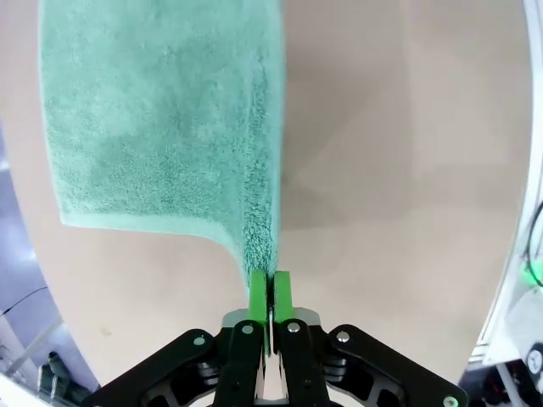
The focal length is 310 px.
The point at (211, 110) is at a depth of 24cm.
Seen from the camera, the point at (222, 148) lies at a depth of 25cm.
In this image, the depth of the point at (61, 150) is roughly 28cm.
